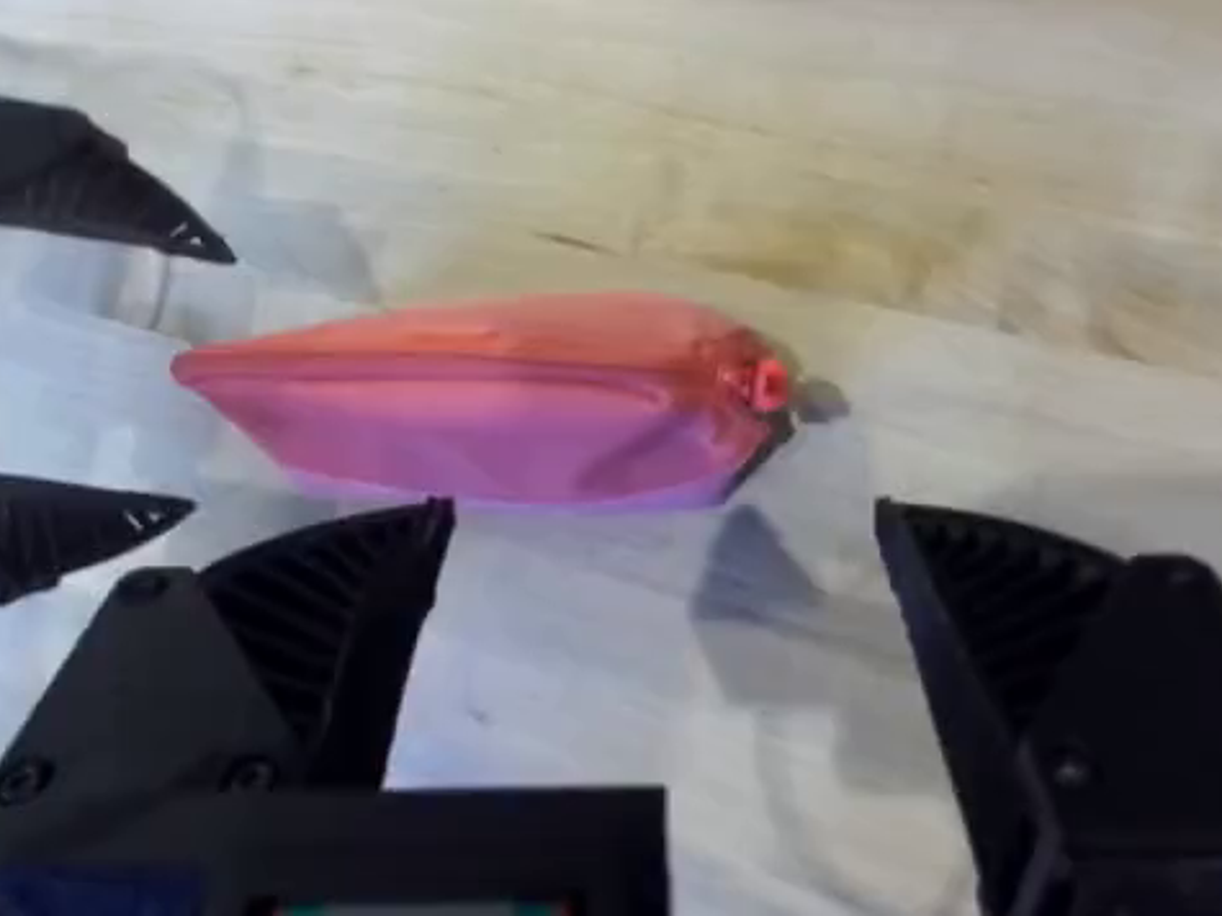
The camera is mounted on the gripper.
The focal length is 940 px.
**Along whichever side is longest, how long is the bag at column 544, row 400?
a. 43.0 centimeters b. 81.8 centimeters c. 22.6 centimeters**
c

